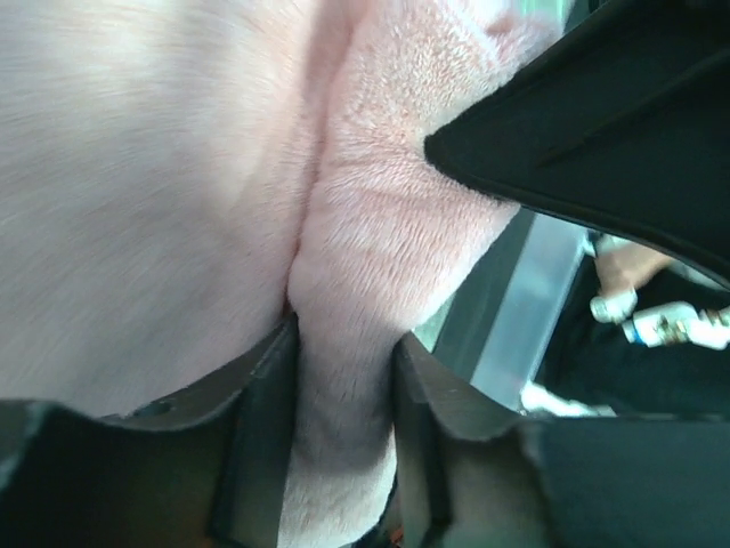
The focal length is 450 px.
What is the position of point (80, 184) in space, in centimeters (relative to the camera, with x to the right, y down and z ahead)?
(-6.6, -2.1, 10.2)

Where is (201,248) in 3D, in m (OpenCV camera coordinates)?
(-0.049, -0.009, 0.136)

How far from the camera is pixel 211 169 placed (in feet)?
0.423

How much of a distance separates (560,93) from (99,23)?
0.362 ft

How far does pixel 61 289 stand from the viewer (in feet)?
0.351

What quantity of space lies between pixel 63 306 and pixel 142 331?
2.4 cm

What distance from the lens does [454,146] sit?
130 millimetres

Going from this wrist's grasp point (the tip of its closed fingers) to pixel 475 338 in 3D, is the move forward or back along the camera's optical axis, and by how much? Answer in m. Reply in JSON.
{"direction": "forward", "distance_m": 0.254}

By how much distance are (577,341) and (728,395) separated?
0.291m

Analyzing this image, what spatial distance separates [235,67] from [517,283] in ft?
1.358

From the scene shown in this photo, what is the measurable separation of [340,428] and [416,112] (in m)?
0.096

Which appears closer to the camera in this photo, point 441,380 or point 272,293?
point 441,380

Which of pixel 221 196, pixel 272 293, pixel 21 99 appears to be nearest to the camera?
pixel 21 99

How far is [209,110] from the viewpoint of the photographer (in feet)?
0.400

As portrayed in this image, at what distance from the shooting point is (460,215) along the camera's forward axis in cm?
13.6

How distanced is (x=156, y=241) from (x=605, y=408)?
3.751 ft

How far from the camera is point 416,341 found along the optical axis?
121mm

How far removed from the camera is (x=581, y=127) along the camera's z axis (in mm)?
113

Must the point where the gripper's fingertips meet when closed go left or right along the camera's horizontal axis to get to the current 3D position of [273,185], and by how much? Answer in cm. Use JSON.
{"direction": "left", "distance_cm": 2.3}

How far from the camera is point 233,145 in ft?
0.431

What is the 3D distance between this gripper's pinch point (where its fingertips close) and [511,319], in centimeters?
40.8

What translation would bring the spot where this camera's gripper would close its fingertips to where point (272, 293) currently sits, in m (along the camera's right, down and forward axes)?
(-0.026, -0.012, 0.006)

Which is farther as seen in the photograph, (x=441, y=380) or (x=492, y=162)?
(x=492, y=162)

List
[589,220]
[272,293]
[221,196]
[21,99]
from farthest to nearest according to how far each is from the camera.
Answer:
[272,293]
[221,196]
[589,220]
[21,99]

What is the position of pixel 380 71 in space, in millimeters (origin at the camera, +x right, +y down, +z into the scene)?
(5, -60, 130)

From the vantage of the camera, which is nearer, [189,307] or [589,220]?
[589,220]

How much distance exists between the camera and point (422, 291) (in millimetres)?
135
